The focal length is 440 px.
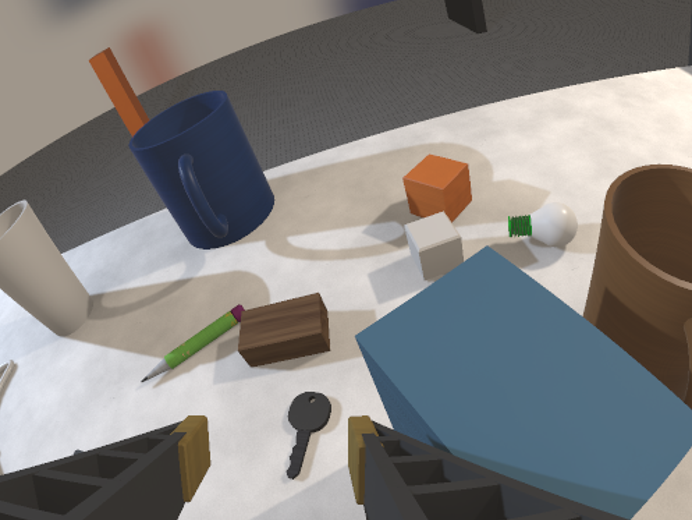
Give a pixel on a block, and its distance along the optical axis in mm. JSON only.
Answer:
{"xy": [284, 331], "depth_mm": 243}

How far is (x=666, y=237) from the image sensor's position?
0.178 m

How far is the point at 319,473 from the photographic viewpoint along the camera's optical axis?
19.5 centimetres

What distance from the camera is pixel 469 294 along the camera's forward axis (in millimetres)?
141

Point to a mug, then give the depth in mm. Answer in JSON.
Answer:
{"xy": [687, 247], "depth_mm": 172}

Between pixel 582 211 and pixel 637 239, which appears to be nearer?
pixel 637 239

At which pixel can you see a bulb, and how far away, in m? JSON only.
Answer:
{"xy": [546, 225], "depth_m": 0.243}

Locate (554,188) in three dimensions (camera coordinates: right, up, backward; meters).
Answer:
(0.153, 0.053, -0.295)

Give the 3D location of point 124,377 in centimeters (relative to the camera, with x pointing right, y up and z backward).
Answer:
(-15.6, -8.2, -27.4)

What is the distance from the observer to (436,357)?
128 mm

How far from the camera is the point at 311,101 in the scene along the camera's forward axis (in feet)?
8.051

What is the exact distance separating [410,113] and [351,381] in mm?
1963

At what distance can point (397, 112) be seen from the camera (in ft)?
6.741

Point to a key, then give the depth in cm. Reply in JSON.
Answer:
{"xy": [307, 424], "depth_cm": 21.3}

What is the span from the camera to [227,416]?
23.2 cm

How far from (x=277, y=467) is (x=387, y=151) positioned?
0.930 feet

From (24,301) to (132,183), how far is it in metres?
2.394

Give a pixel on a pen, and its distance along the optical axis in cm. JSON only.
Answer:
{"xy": [197, 342], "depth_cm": 26.8}

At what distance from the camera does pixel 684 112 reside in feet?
1.063

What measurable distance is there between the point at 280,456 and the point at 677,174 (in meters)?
0.234
